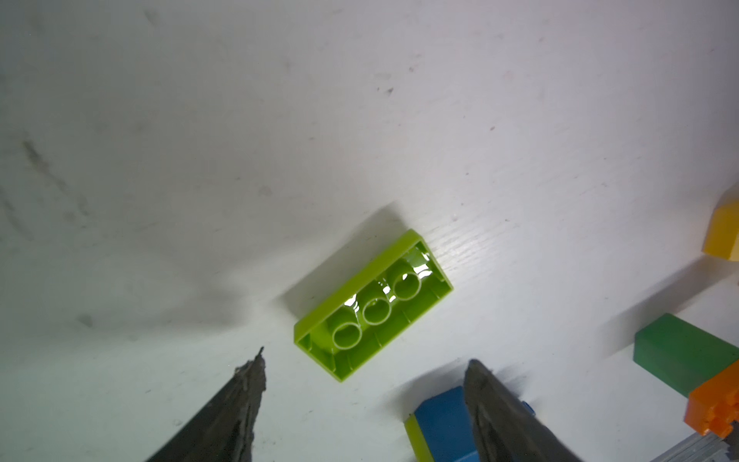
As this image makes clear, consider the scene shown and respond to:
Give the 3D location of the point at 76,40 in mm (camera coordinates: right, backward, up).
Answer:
(-77, -69, 47)

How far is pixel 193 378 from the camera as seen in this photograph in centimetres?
11.2

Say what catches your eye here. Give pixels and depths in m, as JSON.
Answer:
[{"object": "lime green lego brick", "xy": [373, 306], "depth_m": 0.116}]

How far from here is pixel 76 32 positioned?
0.226 ft

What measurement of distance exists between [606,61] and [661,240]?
12.3cm

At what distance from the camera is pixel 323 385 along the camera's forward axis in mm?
133

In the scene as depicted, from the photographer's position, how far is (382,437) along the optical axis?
6.23 inches

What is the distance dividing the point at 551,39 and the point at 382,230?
9.6 centimetres

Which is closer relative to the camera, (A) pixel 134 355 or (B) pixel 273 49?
(B) pixel 273 49

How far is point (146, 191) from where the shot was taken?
0.09 m

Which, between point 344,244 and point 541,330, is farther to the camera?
point 541,330

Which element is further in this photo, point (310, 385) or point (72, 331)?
point (310, 385)

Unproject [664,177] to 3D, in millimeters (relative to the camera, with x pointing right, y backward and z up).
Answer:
(166, -143, 26)

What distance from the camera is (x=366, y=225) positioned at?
0.11m

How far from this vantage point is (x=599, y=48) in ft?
0.35

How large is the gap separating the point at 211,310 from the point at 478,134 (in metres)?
0.13

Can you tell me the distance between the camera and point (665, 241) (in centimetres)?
16.4
